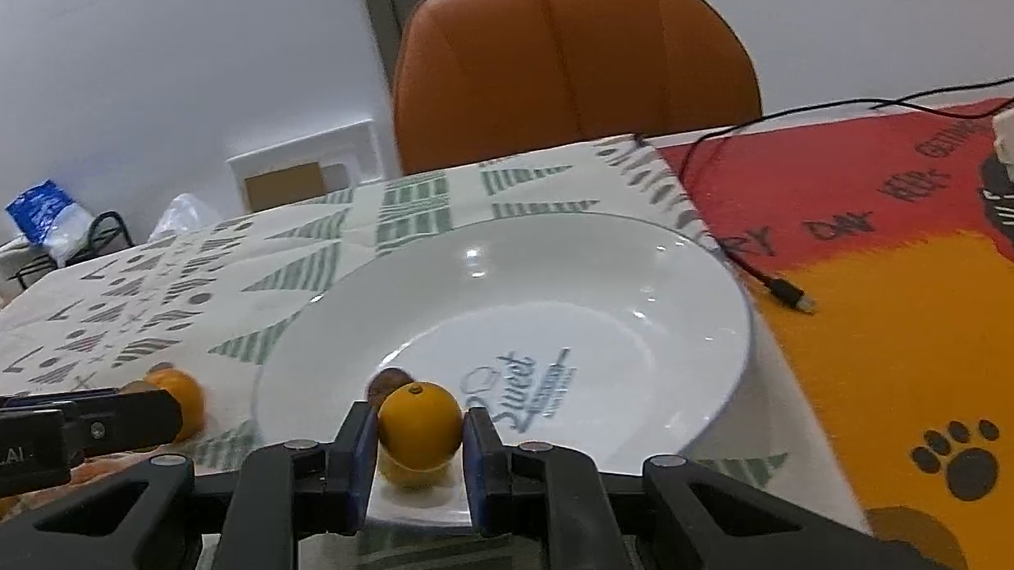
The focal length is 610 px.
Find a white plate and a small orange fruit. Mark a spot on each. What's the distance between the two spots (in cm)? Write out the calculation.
White plate: at (600, 335), depth ≈ 27.6 cm
Small orange fruit: at (417, 417), depth ≈ 13.8 cm
Offset in the image plane ≈ 8.3 cm
Depth offset = 27.6 - 13.8 = 13.8 cm
Distance = √(offset in the image plane² + depth offset²) = √(8.3² + 13.8²) = 16.1 cm
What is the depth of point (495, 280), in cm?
32.3
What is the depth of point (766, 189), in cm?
38.7
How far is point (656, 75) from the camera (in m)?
0.742
